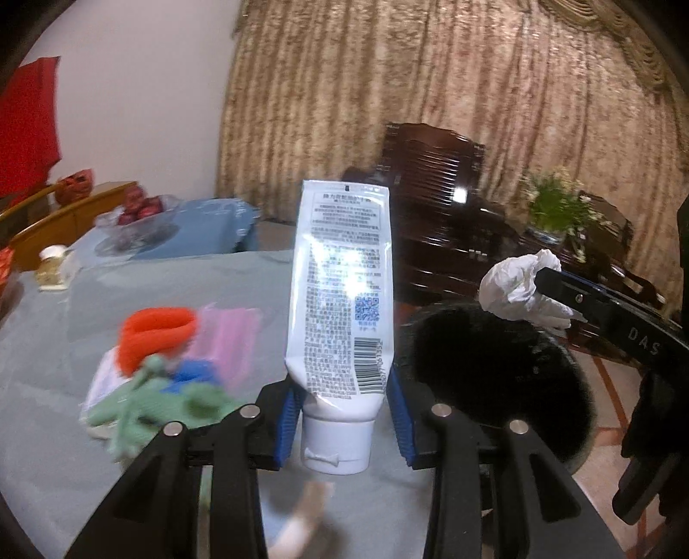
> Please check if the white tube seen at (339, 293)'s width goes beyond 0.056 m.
no
